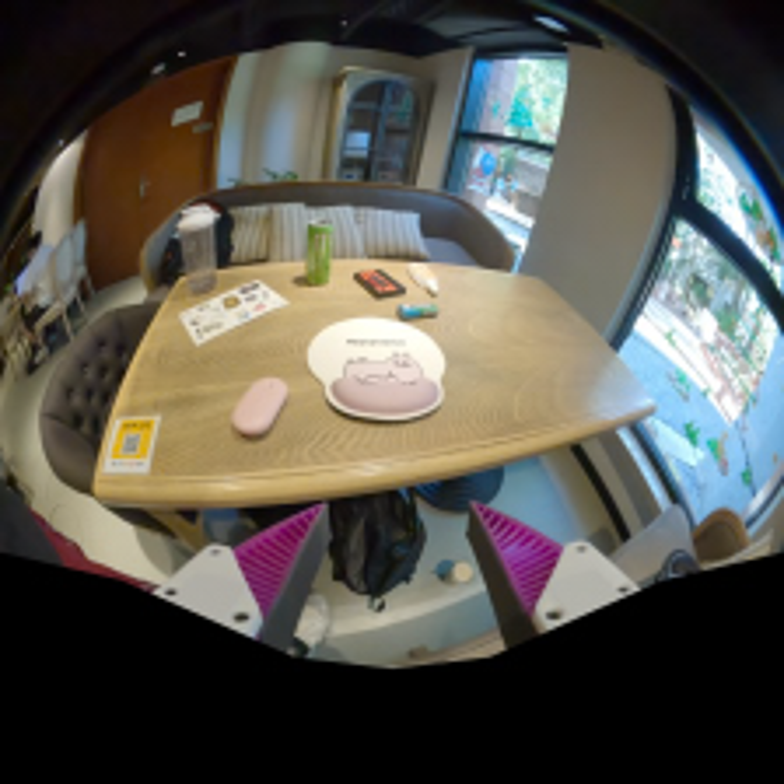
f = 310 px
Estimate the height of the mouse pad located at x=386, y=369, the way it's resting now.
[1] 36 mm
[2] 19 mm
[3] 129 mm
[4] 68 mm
2
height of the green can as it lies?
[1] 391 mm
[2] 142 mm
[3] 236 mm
2
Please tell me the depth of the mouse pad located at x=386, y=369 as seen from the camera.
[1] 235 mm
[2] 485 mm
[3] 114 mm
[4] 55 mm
2
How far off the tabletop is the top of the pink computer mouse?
18 mm
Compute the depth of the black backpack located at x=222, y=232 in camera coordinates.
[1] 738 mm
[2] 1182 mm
2
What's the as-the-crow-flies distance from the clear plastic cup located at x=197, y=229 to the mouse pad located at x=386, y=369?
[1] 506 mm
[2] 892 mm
1
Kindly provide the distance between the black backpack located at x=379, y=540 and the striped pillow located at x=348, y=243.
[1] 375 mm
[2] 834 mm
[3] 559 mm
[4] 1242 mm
4
